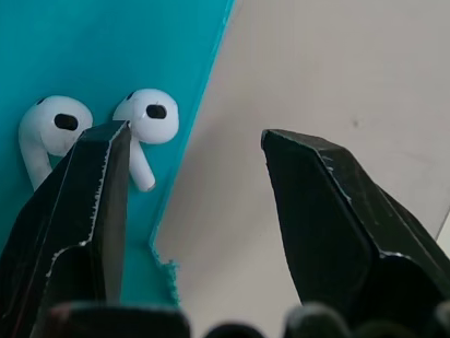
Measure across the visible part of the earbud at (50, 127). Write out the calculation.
Real size ≈ 2.0 cm
Opposite edges: (24, 159), (75, 100)
Size in pixels = √((75 - 24)² + (159 - 100)²) = 78 px
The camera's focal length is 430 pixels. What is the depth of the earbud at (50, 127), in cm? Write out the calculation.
Depth = focal length × real size / size in pixels = 430 × 2.0 / 78 = 11.0 cm
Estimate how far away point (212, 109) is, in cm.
13.1
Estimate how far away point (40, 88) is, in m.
0.111
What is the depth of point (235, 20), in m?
0.126
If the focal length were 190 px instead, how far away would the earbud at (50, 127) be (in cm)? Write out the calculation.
Depth = focal length × real size / size in pixels = 190 × 2.0 / 78 = 4.9 cm
